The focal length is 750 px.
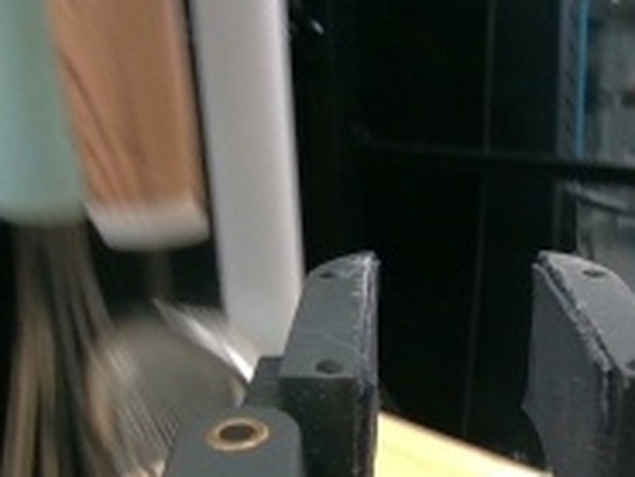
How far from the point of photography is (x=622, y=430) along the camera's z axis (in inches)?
2.81

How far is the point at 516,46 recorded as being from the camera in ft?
4.743

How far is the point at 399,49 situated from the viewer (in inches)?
57.29

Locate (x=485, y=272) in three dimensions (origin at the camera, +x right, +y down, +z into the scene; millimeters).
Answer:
(366, 74, 1582)

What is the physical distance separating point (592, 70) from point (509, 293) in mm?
521

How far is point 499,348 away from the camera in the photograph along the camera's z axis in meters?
1.624

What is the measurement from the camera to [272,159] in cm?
18.2

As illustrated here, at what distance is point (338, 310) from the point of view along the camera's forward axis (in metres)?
0.089

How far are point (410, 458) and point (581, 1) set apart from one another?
1.196m

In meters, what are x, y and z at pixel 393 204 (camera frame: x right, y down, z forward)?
(0.160, -0.069, 1.541)

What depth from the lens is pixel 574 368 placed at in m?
0.082

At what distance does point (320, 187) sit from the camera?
149.8 cm

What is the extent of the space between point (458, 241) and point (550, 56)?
1.328 ft

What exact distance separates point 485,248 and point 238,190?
4.711ft

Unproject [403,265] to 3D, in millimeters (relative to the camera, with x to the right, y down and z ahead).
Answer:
(185, 59, 1568)

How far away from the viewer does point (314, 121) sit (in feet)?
4.858

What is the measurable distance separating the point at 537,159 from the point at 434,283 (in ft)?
1.347
